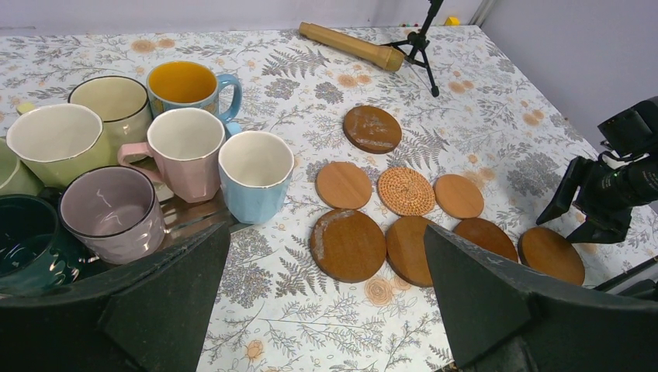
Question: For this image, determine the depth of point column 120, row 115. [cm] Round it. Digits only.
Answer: 46

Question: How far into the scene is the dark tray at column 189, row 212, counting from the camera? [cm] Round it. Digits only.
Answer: 45

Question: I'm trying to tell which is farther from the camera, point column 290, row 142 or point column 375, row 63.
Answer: point column 375, row 63

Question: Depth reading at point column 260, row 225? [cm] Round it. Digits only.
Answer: 47

